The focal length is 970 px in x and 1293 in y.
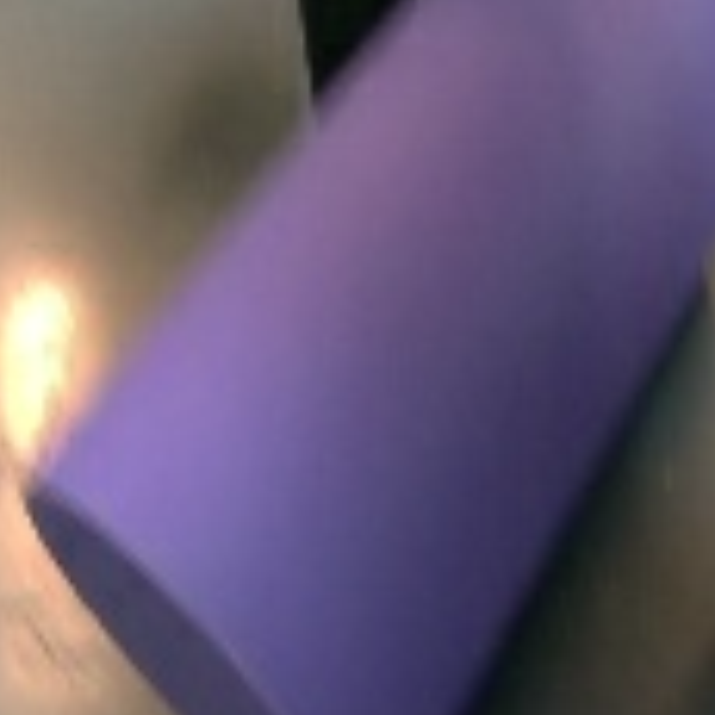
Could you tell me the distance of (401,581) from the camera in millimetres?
98

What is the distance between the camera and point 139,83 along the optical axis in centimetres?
21.1

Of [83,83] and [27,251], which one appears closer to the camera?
[27,251]

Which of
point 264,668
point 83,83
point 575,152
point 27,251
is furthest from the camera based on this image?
point 83,83

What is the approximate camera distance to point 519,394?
106mm

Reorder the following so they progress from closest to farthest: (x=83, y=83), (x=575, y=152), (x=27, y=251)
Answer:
(x=575, y=152)
(x=27, y=251)
(x=83, y=83)

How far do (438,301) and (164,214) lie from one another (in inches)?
3.82

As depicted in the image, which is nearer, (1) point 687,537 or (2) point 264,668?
(2) point 264,668

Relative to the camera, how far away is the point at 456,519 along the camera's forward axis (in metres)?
0.102

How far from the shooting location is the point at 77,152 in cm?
20.3

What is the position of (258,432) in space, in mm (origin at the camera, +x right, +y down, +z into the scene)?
(-9, 6, 98)

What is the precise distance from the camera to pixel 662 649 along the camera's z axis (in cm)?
12.6

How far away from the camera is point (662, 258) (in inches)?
4.77

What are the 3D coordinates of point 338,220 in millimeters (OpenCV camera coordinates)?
(-2, -11, 109)

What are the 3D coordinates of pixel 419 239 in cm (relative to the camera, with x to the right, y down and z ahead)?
(0.7, -0.9, 10.6)

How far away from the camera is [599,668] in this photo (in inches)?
4.99

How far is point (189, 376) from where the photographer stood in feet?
0.334

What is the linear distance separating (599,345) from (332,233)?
0.109ft

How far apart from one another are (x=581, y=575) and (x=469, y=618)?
35 millimetres

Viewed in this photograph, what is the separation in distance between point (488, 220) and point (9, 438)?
0.316 feet

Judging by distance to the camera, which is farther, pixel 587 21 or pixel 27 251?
pixel 27 251

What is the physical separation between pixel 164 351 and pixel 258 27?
0.118 metres

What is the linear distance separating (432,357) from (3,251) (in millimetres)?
116
